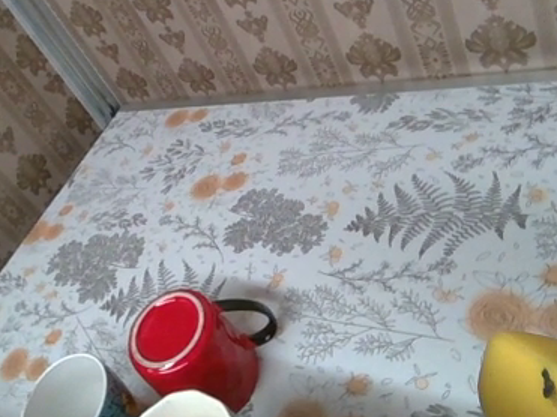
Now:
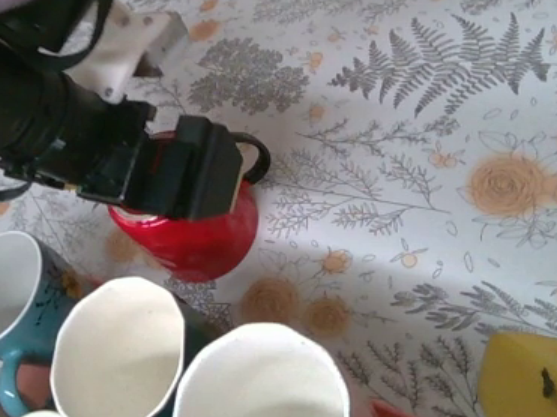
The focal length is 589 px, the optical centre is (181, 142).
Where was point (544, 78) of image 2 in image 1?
[523, 226]
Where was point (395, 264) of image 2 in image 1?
[410, 387]
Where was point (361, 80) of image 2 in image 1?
[372, 226]
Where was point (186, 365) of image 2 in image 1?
out of view
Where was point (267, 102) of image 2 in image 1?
[293, 245]
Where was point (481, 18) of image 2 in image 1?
[469, 175]
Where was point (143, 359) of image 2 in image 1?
out of view
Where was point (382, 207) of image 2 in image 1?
[395, 336]
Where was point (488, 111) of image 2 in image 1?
[480, 254]
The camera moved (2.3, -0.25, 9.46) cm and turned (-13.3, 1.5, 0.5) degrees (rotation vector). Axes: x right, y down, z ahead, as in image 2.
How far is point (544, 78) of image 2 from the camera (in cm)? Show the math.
Match in image 1: (523, 226)
Lens distortion: small
With the camera's turn undone = (523, 226) rotated by (13.3, -1.5, -0.5) degrees = (501, 85)
Parallax in x = 501 − 544 = -43 px
Pixels from centre = 501 − 181 = 320 px
Depth = (focal length × move right − pixels from centre × move ahead) / parallax = (589 × 2.3 − 320 × 9.46) / (-43) = (1354.7 − 3027.2) / (-43) = -1672.5 / (-43) = 38.9 cm
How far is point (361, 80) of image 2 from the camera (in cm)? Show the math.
Match in image 1: (372, 226)
Lens distortion: small
With the camera's turn undone = (372, 226) rotated by (13.3, -1.5, -0.5) degrees = (354, 87)
Parallax in x = 354 − 361 = -7 px, too small to triangulate
Estimated depth ≈ 47.6 cm
